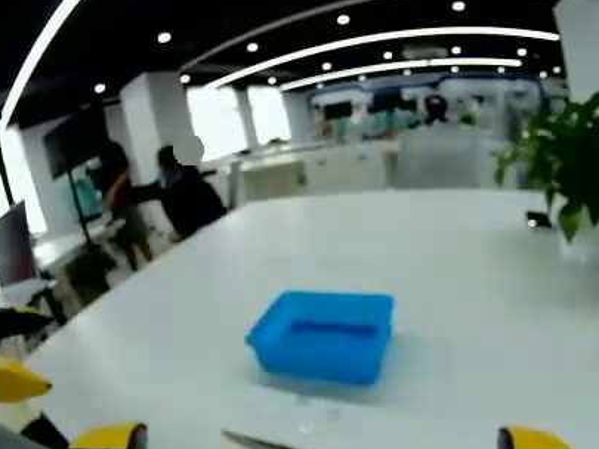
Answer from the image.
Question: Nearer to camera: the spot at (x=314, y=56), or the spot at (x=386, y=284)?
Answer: The spot at (x=386, y=284)

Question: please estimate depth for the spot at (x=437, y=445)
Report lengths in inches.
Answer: Around 8.7in

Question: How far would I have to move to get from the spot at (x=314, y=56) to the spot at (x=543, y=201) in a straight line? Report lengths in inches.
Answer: Around 217.8in

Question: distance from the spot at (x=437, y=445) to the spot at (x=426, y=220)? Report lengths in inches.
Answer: Around 25.3in

